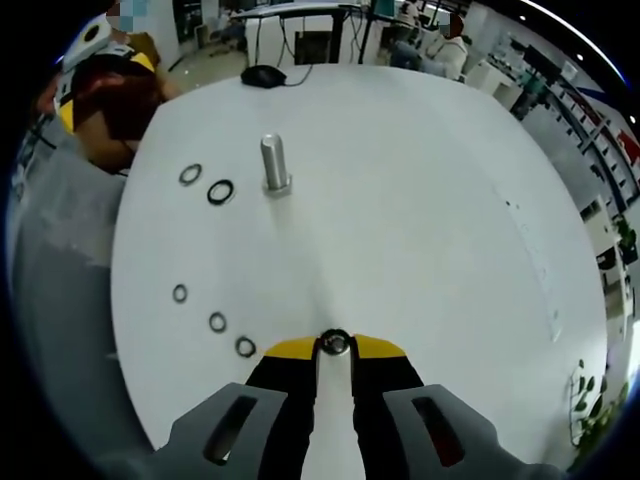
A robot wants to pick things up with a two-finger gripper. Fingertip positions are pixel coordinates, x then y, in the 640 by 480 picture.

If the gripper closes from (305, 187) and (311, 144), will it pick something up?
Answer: No

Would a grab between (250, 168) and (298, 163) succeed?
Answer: Yes

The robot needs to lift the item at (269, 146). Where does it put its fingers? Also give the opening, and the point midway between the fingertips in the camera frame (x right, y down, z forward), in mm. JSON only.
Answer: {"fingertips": [[244, 165], [305, 164]], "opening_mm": 60, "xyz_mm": [-51, -75, 186]}

